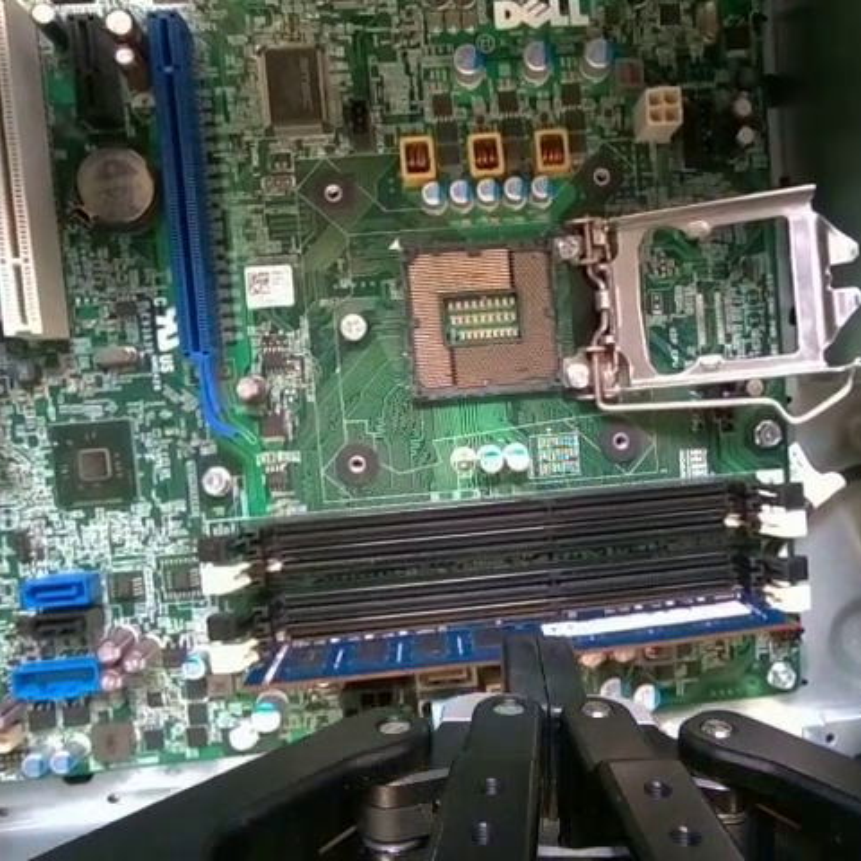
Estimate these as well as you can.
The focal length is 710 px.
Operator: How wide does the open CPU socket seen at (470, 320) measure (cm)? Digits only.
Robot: 3.9
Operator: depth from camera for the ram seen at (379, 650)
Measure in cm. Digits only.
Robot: 18.1
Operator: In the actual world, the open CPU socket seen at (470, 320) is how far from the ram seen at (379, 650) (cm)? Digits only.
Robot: 9.2
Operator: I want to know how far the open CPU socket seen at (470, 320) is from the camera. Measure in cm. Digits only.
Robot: 19.7
